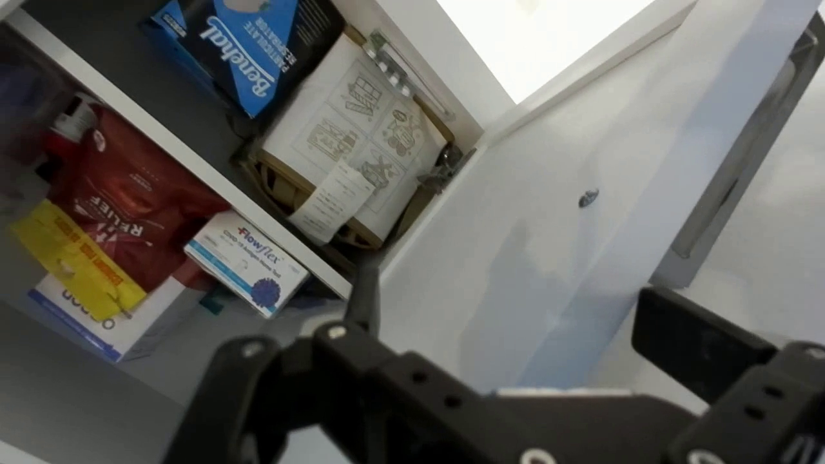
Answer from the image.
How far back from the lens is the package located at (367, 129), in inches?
22.2 inches

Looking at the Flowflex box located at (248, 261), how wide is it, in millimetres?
65 millimetres

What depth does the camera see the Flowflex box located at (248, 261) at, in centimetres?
50.4 centimetres

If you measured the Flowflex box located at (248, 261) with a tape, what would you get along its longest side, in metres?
0.117 metres

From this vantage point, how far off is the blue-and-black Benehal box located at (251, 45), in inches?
20.0 inches

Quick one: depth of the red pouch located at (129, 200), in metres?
0.458 metres

